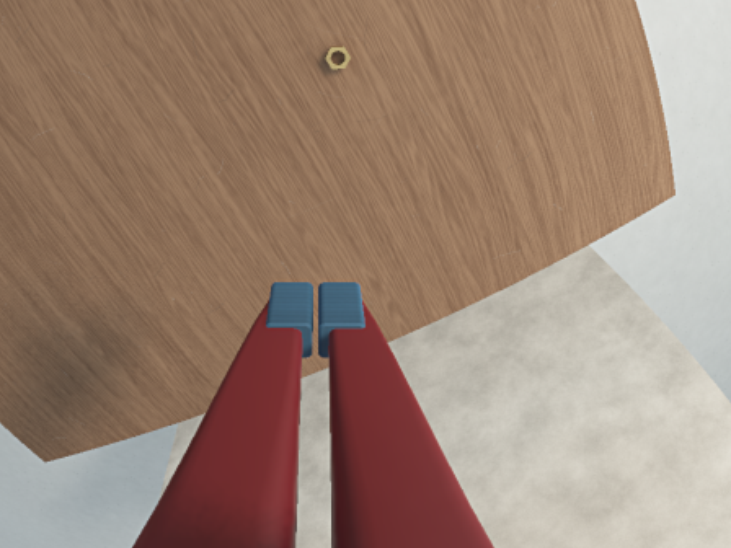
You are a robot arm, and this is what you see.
the spot at pixel (369, 235) distance to camera: 0.387 metres.
closest between the nut seen at (338, 66) and the spot at pixel (168, 318): The nut seen at (338, 66).
the nut seen at (338, 66) distance from the spot at pixel (655, 501): 0.544 metres.
the spot at pixel (121, 465) behind the spot at pixel (441, 312) (depth): 1.461 metres.
distance the spot at pixel (121, 465) to the spot at pixel (441, 312): 2.124 metres.
